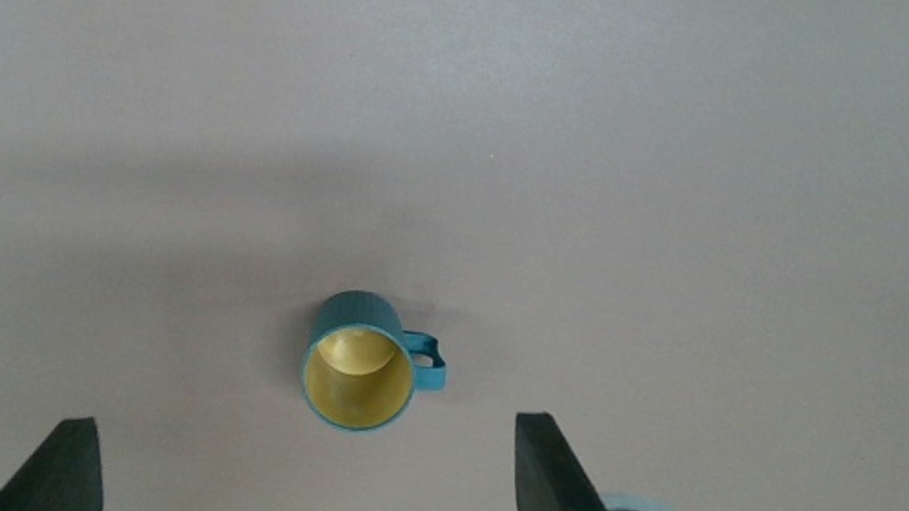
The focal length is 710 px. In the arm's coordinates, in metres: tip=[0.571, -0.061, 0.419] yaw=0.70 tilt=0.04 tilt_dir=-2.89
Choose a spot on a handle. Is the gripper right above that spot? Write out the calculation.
Handle: pixel (426, 373)
Spot straight below the gripper: (354, 192)
Offset right in the image ≈ 0.052 m
Offset up in the image ≈ -0.123 m
Image right, in the arm's axes = (cos(yaw), sin(yaw)) = (cos(0.70), sin(0.70)) = (0.765, 0.644)
Image up, in the arm's axes = (-sin(yaw), cos(yaw)) = (-0.644, 0.765)
Move = offset right * image right + offset up * image up = 0.052 * (0.765, 0.644) + (-0.123) * (-0.644, 0.765) = (0.119, -0.061) m
Target = tip + move = (0.571, -0.061) + (0.119, -0.061) = (0.690, -0.122) m
Distance to move = sqrt(0.119^2 + (-0.061)^2) = 0.134 m
Lined up (within 0.02 m)? 0.134 >= 0.02, so no
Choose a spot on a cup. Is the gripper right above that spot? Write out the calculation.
Cup: pixel (364, 367)
Spot straight below the gripper: (354, 192)
Offset right in the image ≈ 0.006 m
Offset up in the image ≈ -0.146 m
Image right, in the arm's axes = (cos(yaw), sin(yaw)) = (cos(0.70), sin(0.70)) = (0.765, 0.644)
Image up, in the arm's axes = (-sin(yaw), cos(yaw)) = (-0.644, 0.765)
Move = offset right * image right + offset up * image up = 0.006 * (0.765, 0.644) + (-0.146) * (-0.644, 0.765) = (0.099, -0.108) m
Target = tip + move = (0.571, -0.061) + (0.099, -0.108) = (0.670, -0.169) m
Distance to move = sqrt(0.099^2 + (-0.108)^2) = 0.147 m
Lined up (within 0.02 m)? 0.147 >= 0.02, so no
